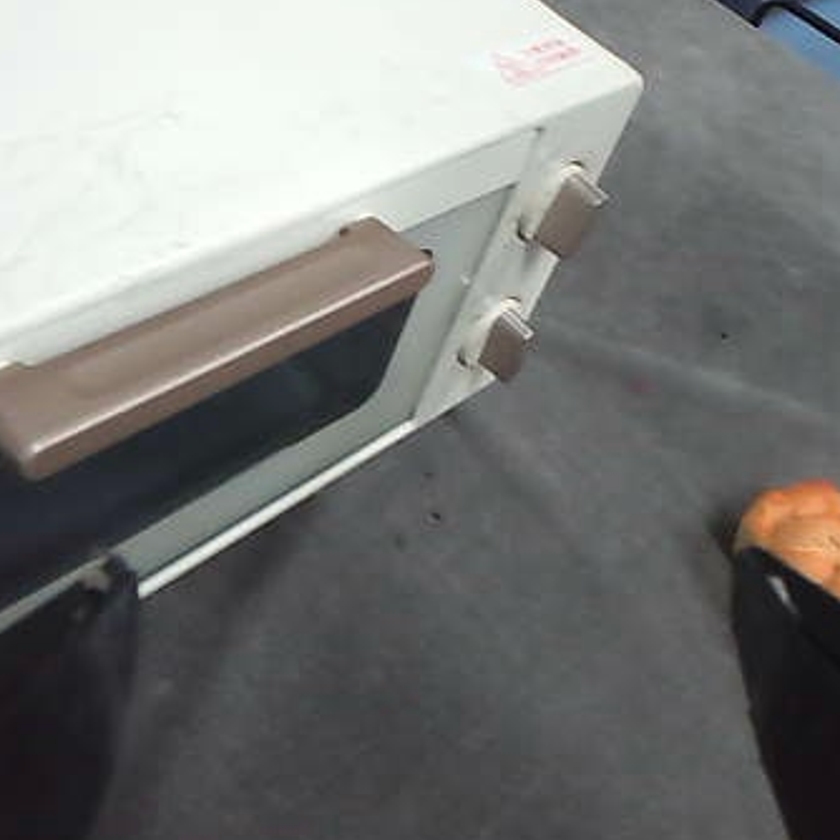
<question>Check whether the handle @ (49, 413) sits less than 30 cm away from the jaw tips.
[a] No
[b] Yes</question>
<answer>b</answer>
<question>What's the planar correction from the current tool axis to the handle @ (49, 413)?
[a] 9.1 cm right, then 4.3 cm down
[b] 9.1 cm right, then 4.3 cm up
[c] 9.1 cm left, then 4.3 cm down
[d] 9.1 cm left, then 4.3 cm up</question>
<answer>c</answer>
